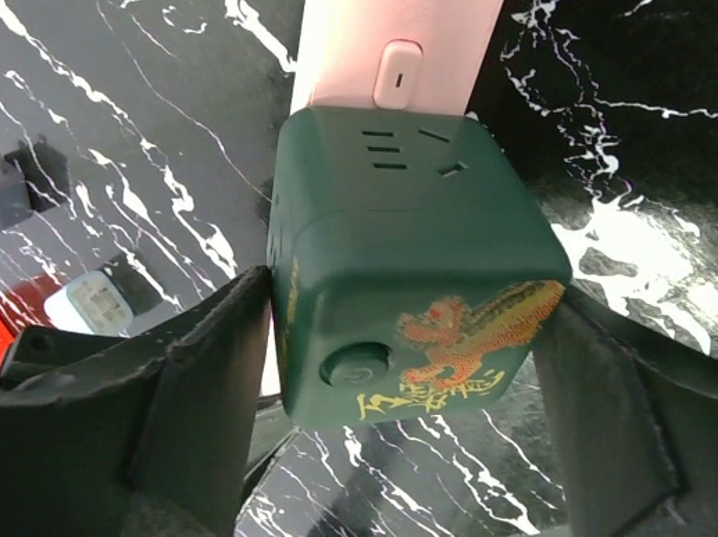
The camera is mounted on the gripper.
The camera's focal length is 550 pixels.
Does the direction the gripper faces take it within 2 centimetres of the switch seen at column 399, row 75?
No.
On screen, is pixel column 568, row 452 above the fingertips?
No.
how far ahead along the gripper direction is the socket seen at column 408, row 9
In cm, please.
About 3.2 centimetres.
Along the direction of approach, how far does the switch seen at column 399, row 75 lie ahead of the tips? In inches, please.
About 1.0 inches.
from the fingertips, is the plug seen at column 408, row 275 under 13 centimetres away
Yes.
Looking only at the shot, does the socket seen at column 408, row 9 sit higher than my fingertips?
Yes.
